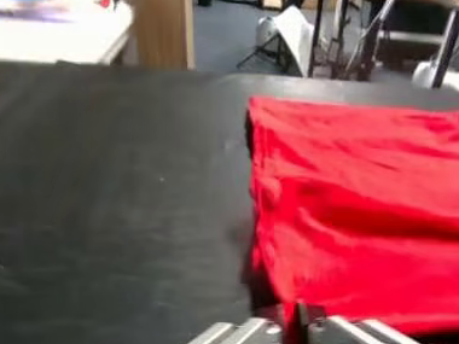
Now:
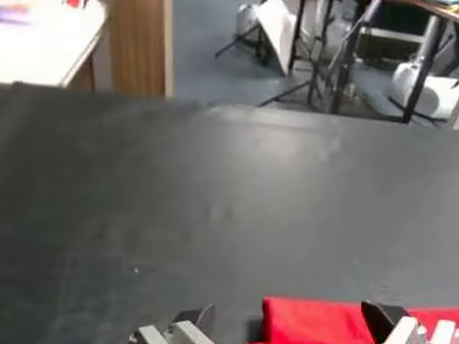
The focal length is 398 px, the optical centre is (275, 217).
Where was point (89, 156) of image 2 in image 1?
[122, 109]
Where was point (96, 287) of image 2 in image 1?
[130, 192]
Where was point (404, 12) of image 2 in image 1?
[421, 15]
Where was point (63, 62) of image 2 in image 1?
[99, 47]
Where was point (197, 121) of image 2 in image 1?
[215, 85]
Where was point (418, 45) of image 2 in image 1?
[438, 45]
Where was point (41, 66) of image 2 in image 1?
[79, 52]
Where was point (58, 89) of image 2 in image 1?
[94, 65]
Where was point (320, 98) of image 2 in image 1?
hidden
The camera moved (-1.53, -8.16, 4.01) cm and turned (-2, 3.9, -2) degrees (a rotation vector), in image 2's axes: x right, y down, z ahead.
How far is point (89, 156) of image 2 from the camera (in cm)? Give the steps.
In image 1: (122, 109)
Lens distortion: small
With the camera's turn undone = (122, 109) rotated by (2, -3.9, 2) degrees = (93, 85)
Parallax in y = 85 - 156 = -71 px
Pixels from centre = 85 - 217 = -132 px
Depth = (focal length · move down - pixels from centre · move ahead) / parallax = (398 · (-8.16) - (-132) · 4.01) / (-71) = (-3247.68 - (-529.32)) / (-71) = -2718.36 / (-71) = 38.3 cm
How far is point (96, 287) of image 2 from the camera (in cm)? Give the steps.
In image 1: (130, 192)
Lens distortion: small
With the camera's turn undone = (130, 192) rotated by (2, -3.9, 2) degrees = (99, 171)
Parallax in y = 171 - 287 = -116 px
Pixels from centre = 171 - 217 = -46 px
Depth = (focal length · move down - pixels from centre · move ahead) / parallax = (398 · (-8.16) - (-46) · 4.01) / (-116) = (-3247.68 - (-184.46)) / (-116) = -3063.22 / (-116) = 26.4 cm
